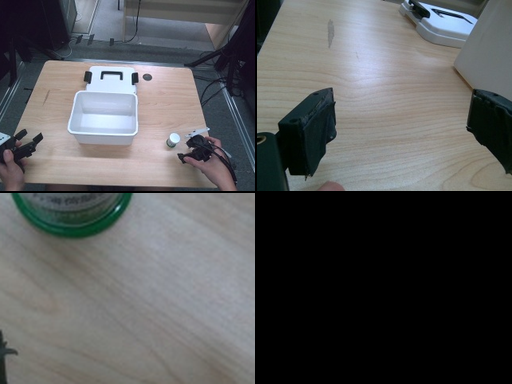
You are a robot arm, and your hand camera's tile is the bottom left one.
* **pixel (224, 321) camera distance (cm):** 12.3
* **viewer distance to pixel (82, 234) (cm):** 12.1
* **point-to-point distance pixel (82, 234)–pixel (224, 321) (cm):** 5.2
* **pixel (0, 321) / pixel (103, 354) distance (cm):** 3.4
